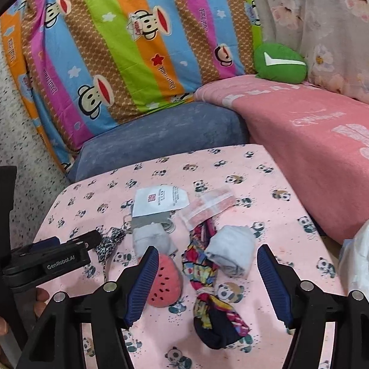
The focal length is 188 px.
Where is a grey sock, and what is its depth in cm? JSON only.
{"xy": [231, 253], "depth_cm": 21.7}
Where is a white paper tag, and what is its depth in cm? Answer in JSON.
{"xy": [158, 201], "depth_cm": 34.3}
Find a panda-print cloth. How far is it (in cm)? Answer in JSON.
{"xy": [282, 211], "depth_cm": 30.2}
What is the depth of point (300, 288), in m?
0.07
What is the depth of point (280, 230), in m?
0.28
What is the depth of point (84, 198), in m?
0.44
